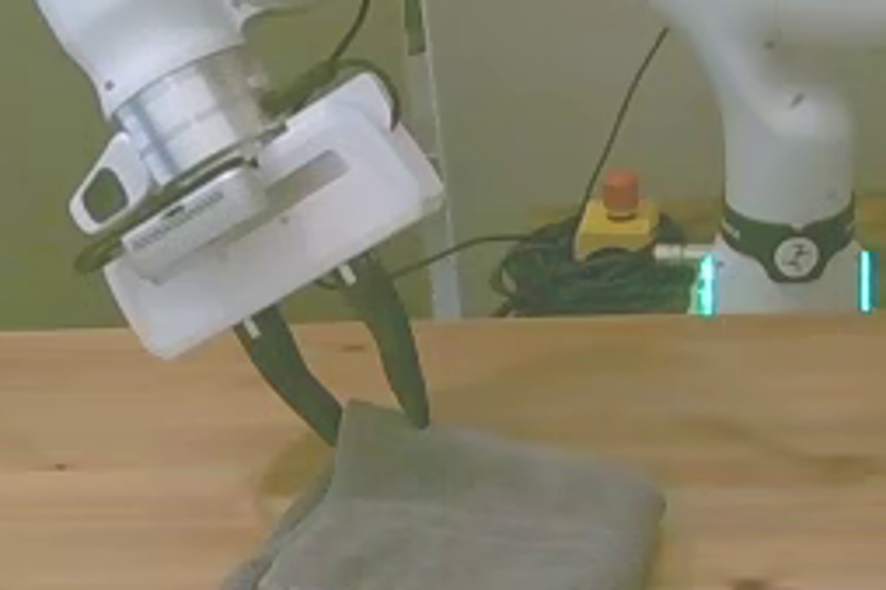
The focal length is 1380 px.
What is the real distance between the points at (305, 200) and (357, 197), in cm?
3.0
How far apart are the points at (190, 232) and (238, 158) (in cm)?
5.7
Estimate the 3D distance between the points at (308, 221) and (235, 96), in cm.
7.4
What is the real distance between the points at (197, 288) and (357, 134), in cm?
13.5
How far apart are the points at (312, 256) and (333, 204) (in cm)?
3.2
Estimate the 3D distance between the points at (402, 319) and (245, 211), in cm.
10.2
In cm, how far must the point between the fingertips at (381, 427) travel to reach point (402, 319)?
6.6
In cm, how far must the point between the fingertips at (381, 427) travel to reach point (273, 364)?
7.0
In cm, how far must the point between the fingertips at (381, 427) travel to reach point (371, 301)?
7.9
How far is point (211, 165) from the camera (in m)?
0.72
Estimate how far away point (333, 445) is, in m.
0.79
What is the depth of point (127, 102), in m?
0.73
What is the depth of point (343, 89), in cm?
71.9
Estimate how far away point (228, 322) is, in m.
0.78
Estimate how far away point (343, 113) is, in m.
0.71
